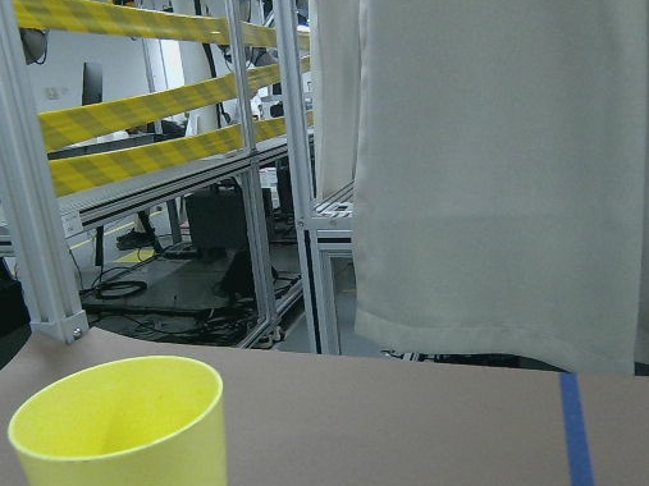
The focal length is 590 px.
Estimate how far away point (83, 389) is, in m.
0.250
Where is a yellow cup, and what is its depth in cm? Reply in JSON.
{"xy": [112, 455], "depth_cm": 19.5}
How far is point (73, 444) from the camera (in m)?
0.247
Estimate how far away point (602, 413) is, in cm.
35.1
